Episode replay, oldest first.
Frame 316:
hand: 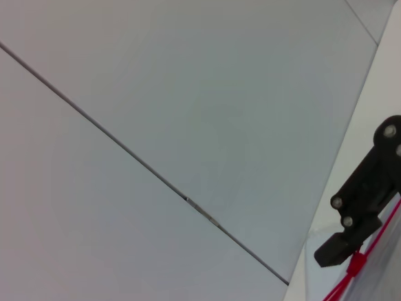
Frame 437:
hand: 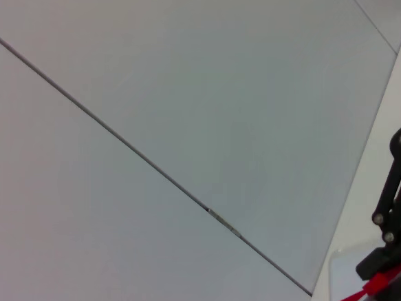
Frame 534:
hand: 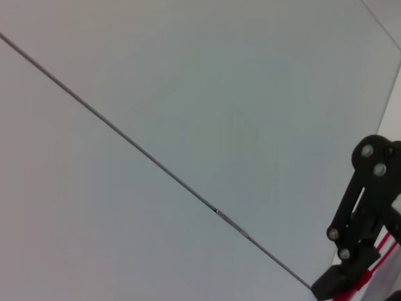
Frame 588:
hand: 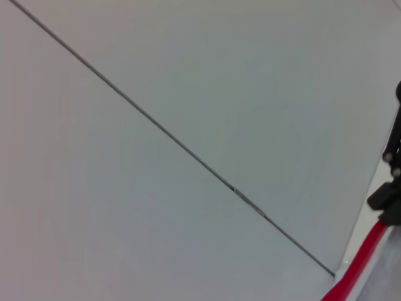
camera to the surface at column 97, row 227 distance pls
35.6 cm
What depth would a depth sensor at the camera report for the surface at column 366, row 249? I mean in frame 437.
46.3 cm
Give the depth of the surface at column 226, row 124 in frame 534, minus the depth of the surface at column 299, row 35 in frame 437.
-8.4 cm
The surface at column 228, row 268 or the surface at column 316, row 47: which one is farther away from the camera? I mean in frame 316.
The surface at column 316, row 47
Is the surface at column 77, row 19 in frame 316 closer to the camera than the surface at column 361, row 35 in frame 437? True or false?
True
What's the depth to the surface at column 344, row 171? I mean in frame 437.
54.7 cm
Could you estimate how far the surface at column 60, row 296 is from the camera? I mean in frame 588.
33.4 cm
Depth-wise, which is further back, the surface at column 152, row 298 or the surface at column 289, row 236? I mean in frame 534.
The surface at column 289, row 236
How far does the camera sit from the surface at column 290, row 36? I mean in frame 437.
52.4 cm
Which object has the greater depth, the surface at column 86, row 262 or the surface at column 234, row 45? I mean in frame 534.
The surface at column 234, row 45
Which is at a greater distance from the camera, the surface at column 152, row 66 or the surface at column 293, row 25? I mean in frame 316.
The surface at column 293, row 25
